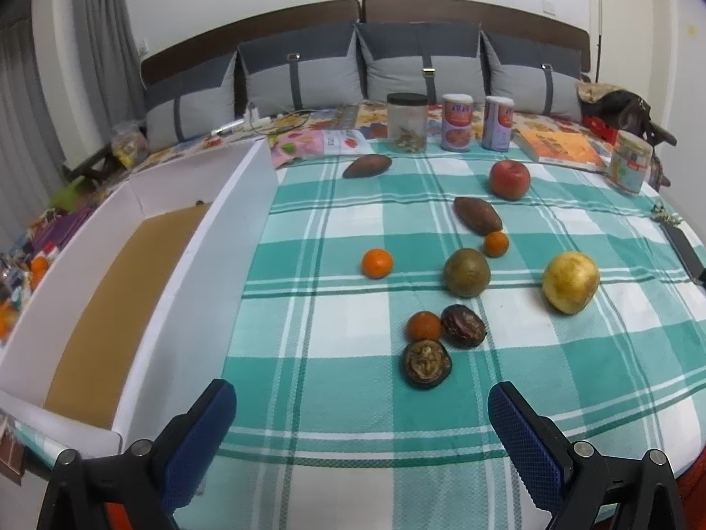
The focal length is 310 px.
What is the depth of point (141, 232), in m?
0.47
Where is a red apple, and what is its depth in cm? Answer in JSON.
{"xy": [509, 179], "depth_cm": 40.0}
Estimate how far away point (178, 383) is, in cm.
19.3
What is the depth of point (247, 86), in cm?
112.9
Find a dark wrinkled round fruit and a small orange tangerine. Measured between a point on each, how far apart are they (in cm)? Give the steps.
Dark wrinkled round fruit: pixel (463, 326), depth ≈ 25.1 cm
Small orange tangerine: pixel (495, 244), depth ≈ 32.7 cm
Gap across the image ≈ 10.9 cm
Depth gap = 32.7 − 25.1 = 7.6 cm
Total distance = √(gap across the image² + depth gap²) = √(10.9² + 7.6²) = 13.3 cm
